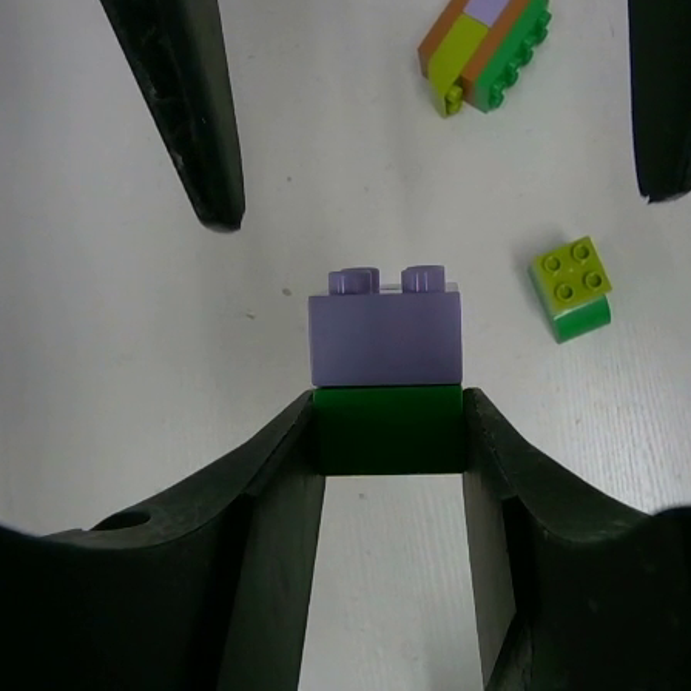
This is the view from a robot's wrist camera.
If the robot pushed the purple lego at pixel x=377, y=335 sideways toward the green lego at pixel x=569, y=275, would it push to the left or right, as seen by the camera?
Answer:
right
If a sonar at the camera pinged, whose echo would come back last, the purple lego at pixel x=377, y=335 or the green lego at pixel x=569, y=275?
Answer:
the green lego
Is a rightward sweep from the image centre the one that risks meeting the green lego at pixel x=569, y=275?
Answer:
yes
